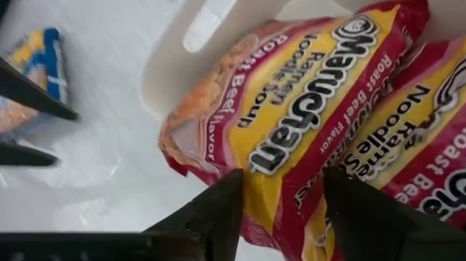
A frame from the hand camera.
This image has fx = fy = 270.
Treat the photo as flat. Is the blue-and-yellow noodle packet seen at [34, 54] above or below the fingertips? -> Above.
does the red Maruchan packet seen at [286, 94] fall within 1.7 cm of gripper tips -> No.
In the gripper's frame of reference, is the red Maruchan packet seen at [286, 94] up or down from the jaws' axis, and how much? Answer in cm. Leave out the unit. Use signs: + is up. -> 3.0
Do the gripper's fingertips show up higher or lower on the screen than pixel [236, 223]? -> Higher.
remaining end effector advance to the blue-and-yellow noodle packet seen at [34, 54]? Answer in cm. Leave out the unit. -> 20.3
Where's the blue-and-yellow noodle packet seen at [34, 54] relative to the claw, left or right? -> left
